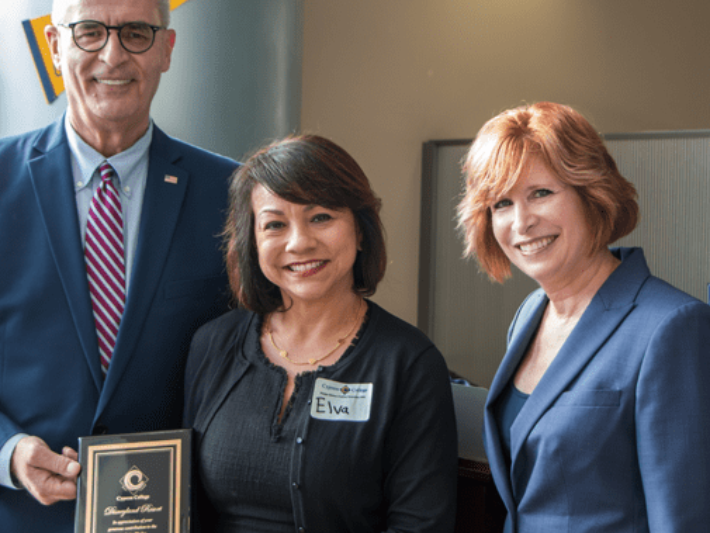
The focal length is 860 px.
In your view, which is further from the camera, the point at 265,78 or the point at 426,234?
the point at 426,234

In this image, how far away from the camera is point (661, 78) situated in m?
5.29

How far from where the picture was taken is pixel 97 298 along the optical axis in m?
1.80

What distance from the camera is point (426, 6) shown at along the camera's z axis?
4.54 meters

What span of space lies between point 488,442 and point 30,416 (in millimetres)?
911

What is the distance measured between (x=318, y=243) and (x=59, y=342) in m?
0.57

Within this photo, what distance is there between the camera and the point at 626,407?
4.62 feet

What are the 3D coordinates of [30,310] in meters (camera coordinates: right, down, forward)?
(-0.66, 0.09, 1.74)

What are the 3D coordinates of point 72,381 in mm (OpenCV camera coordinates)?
(-572, 233, 1732)

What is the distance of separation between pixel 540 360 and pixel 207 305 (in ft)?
2.40

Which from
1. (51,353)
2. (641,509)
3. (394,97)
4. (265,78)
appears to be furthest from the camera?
(394,97)

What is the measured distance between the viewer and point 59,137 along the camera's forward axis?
187cm

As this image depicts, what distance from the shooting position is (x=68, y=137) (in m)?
1.89

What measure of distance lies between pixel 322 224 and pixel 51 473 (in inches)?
27.6

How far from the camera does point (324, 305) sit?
173cm

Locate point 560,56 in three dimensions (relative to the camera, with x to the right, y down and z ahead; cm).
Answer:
(117, -119, 496)

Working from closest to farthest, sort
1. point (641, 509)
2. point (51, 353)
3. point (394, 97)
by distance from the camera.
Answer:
point (641, 509), point (51, 353), point (394, 97)

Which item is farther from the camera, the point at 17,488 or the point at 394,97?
the point at 394,97

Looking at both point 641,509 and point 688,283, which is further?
point 688,283

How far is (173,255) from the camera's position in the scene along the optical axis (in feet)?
6.12

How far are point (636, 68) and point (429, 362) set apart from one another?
163 inches

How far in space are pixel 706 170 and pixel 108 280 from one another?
2153mm

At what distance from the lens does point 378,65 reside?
444 centimetres
